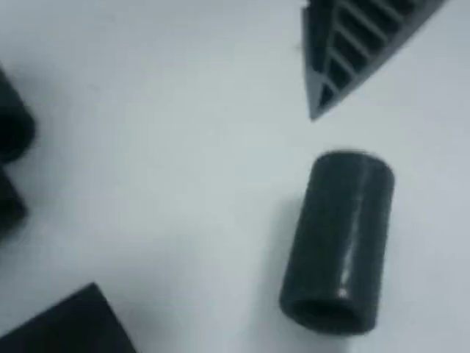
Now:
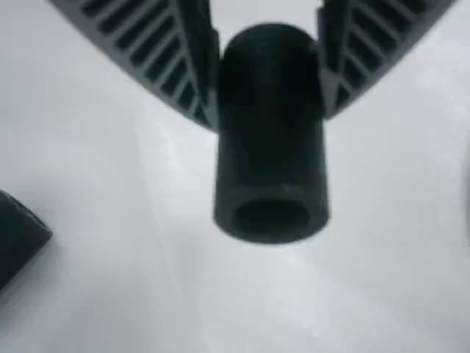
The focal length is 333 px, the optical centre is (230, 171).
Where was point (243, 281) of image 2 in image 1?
[138, 240]
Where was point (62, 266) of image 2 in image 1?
out of view
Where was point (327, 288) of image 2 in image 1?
[225, 254]
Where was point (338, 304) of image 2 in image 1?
[236, 268]
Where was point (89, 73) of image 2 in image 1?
out of view
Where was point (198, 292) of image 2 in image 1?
[92, 246]
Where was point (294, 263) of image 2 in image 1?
[190, 229]
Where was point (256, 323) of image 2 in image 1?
[154, 278]
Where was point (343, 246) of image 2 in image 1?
[242, 217]
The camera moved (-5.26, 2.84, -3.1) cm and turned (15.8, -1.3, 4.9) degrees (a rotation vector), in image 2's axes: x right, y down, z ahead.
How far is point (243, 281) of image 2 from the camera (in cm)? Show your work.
Match in image 1: (138, 240)
Lens distortion: small
Corrected for the turn = (138, 240) rotated by (-15.8, 1.3, -4.9) degrees = (148, 352)
Disparity in x = 148 - 243 = -95 px
Pixels from centre = 148 - 230 = -82 px
Depth = (focal length · move right - pixels from centre · move ahead) / disparity = (333 · (-5.26) - (-82) · (-3.1)) / (-95) = (-1751.58 - 254.2) / (-95) = -2005.78 / (-95) = 21.1 cm
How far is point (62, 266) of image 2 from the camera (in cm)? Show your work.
Match in image 1: out of view, so can't triangulate
Depth ≈ 21.5 cm
